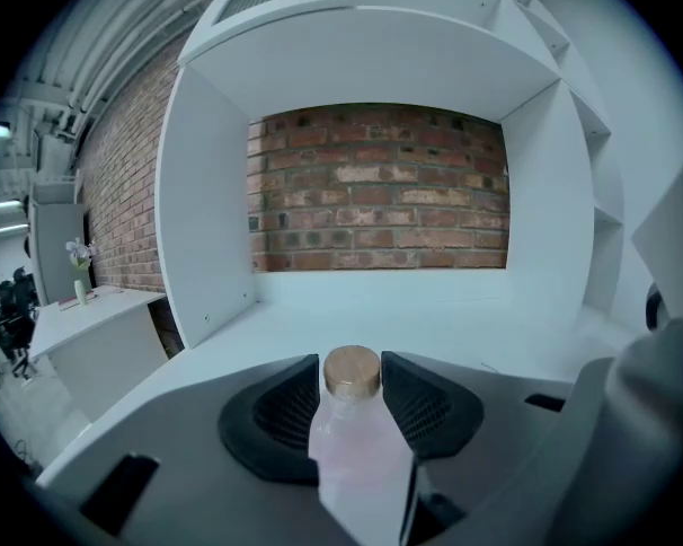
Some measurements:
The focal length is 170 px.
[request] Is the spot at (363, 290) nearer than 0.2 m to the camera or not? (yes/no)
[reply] no
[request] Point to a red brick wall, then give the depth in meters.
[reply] (380, 192), 0.420 m
